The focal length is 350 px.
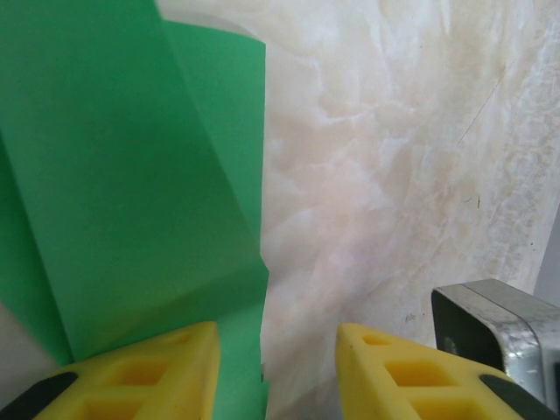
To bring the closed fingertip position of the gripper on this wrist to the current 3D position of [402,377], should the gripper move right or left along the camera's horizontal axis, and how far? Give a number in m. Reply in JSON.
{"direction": "right", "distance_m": 0.026}

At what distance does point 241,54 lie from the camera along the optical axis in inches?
3.01

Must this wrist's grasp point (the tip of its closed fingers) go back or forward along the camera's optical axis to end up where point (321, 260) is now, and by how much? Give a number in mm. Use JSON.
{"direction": "forward", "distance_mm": 28}

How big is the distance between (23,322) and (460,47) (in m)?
0.19

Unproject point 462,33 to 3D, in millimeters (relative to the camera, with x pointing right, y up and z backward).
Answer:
(86, 82, -155)

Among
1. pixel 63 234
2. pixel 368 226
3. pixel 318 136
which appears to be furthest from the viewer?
pixel 368 226

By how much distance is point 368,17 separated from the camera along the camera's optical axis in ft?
0.35

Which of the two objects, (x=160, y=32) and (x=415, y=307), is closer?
(x=160, y=32)

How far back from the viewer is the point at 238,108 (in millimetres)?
79

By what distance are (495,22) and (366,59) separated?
0.12 metres

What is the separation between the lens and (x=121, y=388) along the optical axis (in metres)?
0.06

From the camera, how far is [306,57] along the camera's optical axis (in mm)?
94

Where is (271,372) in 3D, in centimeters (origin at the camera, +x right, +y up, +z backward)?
(-0.1, -5.5, -11.7)

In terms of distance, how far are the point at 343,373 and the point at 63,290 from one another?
6.5 centimetres

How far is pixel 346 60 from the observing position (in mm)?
106

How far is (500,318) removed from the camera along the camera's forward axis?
8.6 centimetres

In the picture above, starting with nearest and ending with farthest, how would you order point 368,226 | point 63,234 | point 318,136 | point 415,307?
point 63,234
point 318,136
point 368,226
point 415,307

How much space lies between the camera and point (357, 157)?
121mm

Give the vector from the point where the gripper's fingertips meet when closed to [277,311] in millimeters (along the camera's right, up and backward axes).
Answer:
(0, 2, -18)

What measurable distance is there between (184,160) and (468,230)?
8.47 inches

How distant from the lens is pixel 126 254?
2.66 inches

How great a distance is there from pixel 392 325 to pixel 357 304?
0.04 m

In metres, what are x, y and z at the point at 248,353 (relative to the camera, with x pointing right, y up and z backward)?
(-0.008, -0.041, -0.102)

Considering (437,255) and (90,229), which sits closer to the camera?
(90,229)

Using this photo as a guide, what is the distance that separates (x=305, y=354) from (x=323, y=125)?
0.08 m

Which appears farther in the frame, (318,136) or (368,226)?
(368,226)

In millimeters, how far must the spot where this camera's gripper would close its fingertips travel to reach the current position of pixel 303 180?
46
